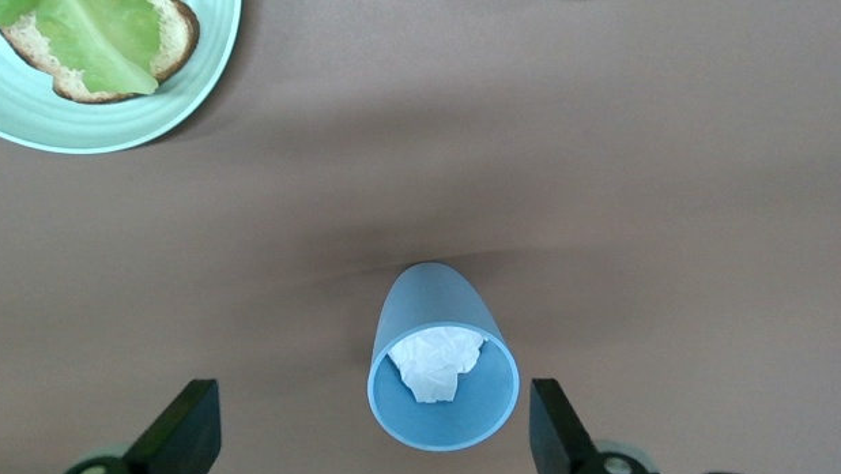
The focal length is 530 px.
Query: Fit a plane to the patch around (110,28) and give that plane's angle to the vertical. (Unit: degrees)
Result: 39
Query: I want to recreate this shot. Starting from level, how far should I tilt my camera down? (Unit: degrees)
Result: 69
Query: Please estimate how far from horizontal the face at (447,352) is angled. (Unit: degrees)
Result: 21
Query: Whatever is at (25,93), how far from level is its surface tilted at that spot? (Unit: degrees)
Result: 13
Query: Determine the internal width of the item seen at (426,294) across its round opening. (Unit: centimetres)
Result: 7
